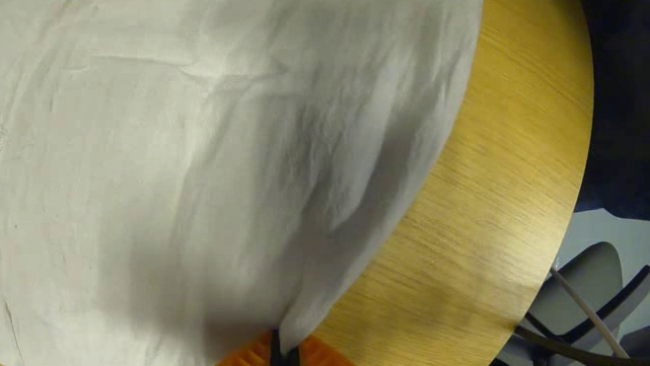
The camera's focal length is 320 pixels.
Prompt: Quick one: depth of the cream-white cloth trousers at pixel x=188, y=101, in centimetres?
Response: approximately 13.0 centimetres

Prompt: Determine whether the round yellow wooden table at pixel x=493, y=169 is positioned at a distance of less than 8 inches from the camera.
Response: yep

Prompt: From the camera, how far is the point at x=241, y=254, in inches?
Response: approximately 5.2 inches

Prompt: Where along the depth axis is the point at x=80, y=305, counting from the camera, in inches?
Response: approximately 5.0 inches

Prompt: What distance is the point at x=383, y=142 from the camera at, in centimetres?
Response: approximately 13.4 centimetres

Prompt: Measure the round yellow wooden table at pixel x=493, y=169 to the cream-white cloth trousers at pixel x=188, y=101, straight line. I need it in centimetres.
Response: approximately 15.0 centimetres

